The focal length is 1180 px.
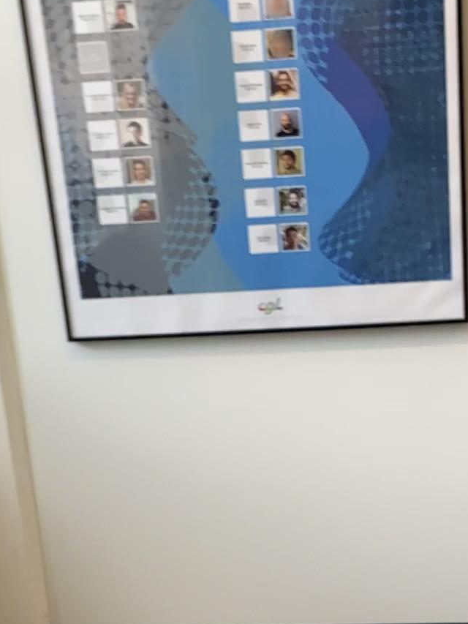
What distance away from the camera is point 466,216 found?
8.31 feet

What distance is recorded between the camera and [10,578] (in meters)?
2.90

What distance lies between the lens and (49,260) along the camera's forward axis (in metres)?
2.68

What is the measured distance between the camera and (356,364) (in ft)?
8.77

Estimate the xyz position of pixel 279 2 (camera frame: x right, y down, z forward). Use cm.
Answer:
(9, -64, 245)

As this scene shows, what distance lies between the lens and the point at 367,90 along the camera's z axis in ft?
8.13

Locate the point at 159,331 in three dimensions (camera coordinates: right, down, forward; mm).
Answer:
(-171, 46, 2694)

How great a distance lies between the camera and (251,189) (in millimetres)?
2559

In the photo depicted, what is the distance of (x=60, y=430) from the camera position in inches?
110

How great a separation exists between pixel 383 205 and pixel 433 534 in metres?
0.80

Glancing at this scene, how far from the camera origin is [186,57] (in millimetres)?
2503

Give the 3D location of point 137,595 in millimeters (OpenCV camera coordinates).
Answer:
(-240, 700, 2898)

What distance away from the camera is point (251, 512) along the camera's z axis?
2.80 m
